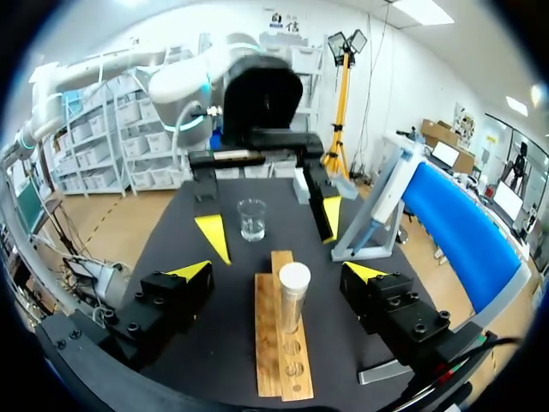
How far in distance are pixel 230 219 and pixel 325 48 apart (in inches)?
72.25

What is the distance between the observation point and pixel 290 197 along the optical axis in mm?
606

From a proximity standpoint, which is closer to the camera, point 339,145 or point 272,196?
point 272,196

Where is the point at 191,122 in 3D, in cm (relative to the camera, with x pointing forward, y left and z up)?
(27.2, 15.3, 13.8)

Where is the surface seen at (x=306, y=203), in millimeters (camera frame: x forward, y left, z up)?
(579, -91, -10)

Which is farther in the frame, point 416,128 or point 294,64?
point 416,128

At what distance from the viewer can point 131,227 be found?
1443mm

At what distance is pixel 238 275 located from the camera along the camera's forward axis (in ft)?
1.141

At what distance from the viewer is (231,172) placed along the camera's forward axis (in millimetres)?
1925

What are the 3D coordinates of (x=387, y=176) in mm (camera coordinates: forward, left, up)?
(271, -189, 42)

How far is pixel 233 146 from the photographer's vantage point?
0.167 m

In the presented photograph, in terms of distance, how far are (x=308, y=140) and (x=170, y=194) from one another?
2.279 metres

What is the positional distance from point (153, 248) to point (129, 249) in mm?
1382

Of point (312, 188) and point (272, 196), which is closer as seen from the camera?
point (312, 188)

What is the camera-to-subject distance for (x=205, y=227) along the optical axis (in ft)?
0.406

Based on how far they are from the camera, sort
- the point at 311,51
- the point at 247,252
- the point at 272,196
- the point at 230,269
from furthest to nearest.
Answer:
the point at 311,51 > the point at 272,196 > the point at 247,252 > the point at 230,269

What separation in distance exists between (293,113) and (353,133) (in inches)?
97.82

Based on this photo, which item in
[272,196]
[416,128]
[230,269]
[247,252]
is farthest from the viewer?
[416,128]

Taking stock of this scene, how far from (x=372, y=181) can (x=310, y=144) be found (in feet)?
8.698

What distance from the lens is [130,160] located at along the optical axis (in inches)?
70.40

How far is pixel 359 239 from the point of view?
0.447 meters

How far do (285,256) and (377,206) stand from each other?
0.557 feet

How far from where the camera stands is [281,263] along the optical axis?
28.0cm
